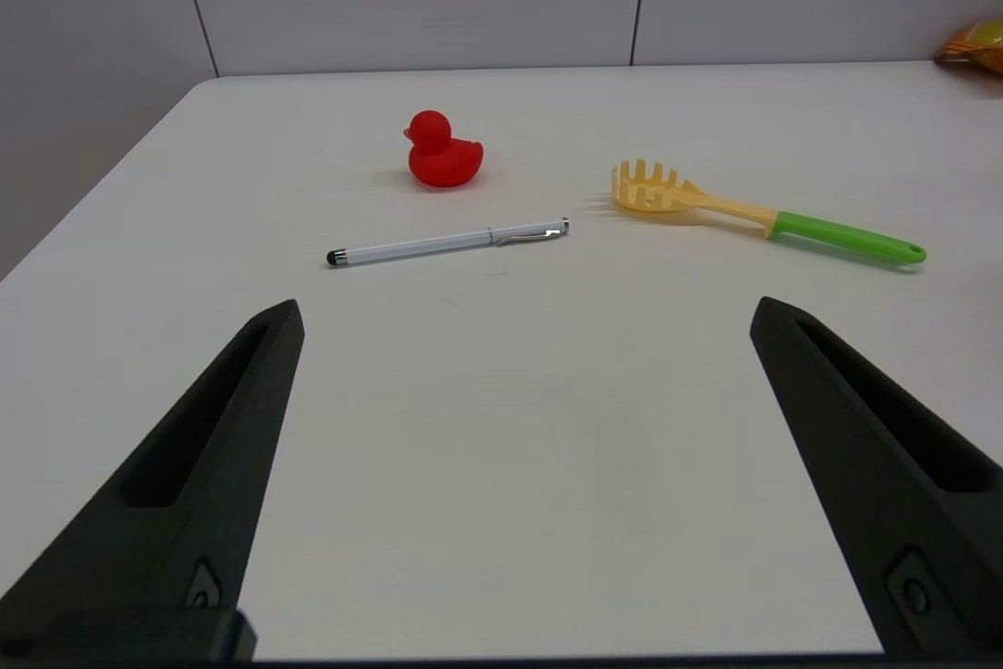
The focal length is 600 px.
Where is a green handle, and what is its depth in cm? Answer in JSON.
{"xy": [850, 238], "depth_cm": 32.4}
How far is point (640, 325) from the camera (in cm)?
29.1
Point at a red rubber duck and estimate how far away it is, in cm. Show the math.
Position in the image: (446, 159)
Opposite edges: (407, 129), (470, 178)
Span in the image = sqrt((470 - 407)**2 + (178 - 129)**2) = 80 px
Actual span ~ 5.1 cm
Depth = focal length * actual span / span in the image = 600 * 5.1 / 80 = 38.2 cm
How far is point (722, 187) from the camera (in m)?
0.399
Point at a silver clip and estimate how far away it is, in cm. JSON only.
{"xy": [549, 233], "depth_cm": 35.2}
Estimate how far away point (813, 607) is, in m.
0.188
